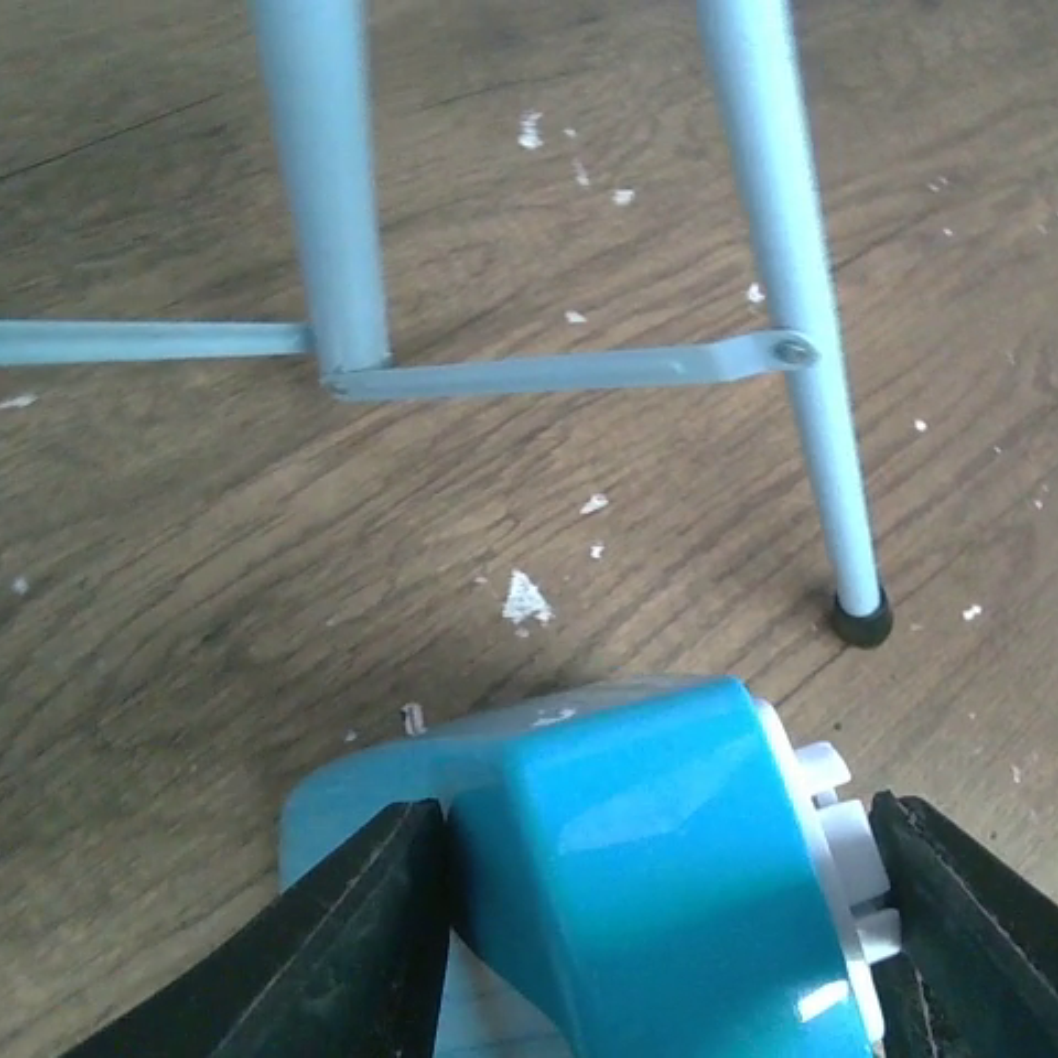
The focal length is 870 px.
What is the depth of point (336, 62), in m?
0.156
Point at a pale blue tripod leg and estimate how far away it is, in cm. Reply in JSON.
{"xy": [314, 49], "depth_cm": 15.2}
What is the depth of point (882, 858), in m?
0.084
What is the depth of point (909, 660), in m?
0.313
